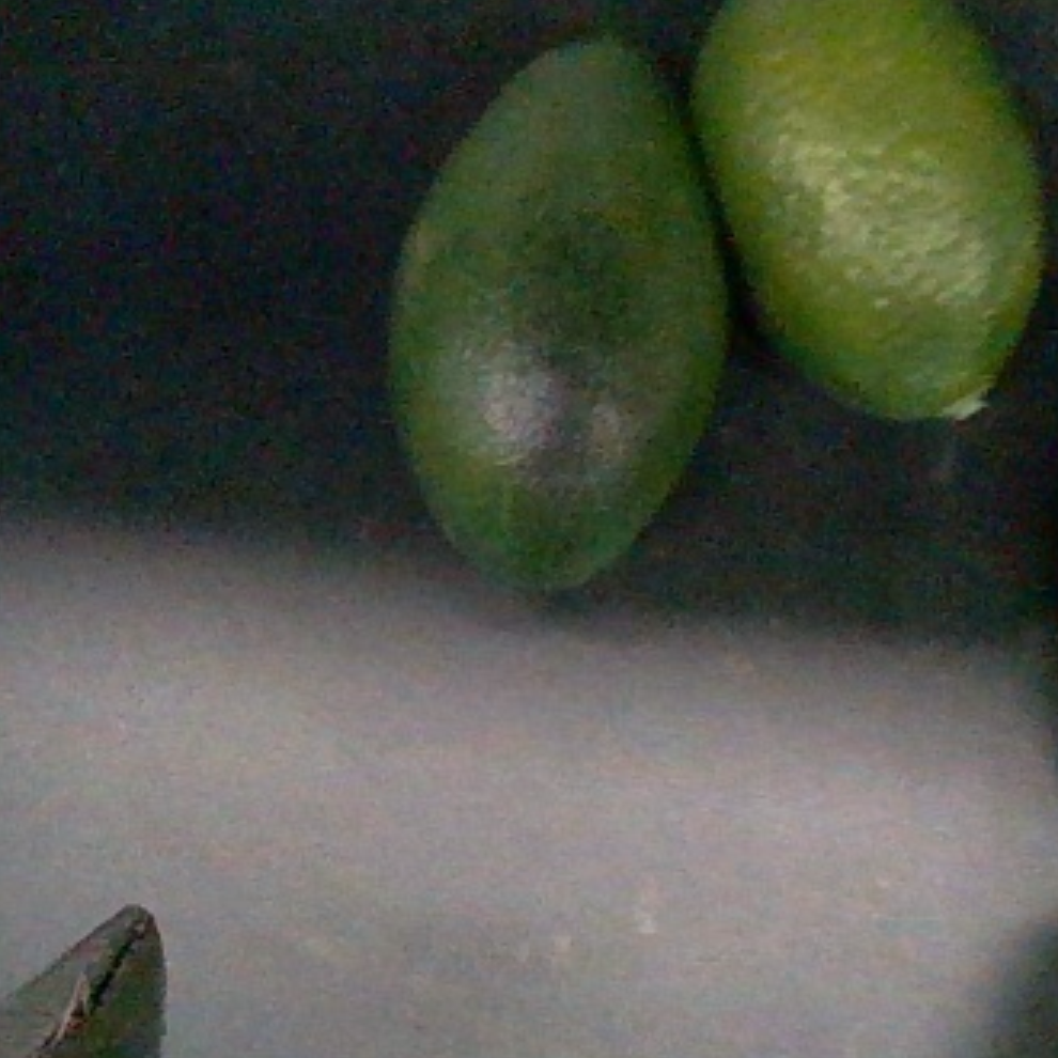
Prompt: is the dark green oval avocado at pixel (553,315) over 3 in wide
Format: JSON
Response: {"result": false}

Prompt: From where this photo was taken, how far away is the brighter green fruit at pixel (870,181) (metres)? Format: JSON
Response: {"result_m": 0.207}

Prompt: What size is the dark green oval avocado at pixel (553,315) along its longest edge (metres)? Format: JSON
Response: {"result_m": 0.095}

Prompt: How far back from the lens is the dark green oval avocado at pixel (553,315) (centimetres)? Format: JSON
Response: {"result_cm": 20.3}

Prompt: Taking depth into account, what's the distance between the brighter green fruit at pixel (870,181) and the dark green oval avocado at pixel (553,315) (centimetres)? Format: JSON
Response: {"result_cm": 5.7}

